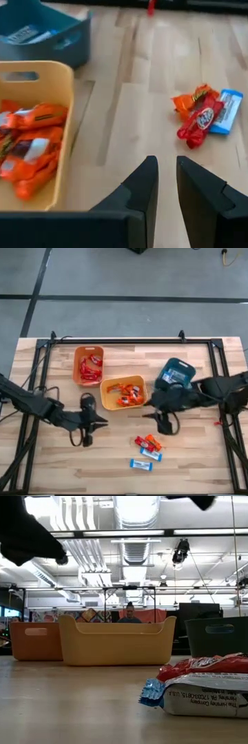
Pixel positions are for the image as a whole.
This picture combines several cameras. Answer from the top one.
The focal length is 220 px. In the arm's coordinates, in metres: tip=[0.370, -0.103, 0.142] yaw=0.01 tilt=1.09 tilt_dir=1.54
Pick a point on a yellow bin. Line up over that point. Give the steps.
Yellow bin: at (28, 69)
Where the gripper would land: (145, 245)
Error right in the image ≈ -0.148 m
Error up in the image ≈ 0.168 m
Image right, in the arm's axes = (cos(yaw), sin(yaw)) = (cos(0.01), sin(0.01)) = (1.000, 0.010)
Image up, in the arm's axes = (-sin(yaw), cos(yaw)) = (-0.010, 1.000)
Move = error right * image right + error up * image up = -0.148 * (1.000, 0.010) + 0.168 * (-0.010, 1.000) = (-0.150, 0.167) m
New position = tip + move = (0.370, -0.103) + (-0.150, 0.167) = (0.220, 0.064) m
Length of the move = sqrt((-0.150)^2 + 0.167^2) = 0.224 m
Lined up before moving (within 0.02 m)? 0.224 >= 0.02, so no
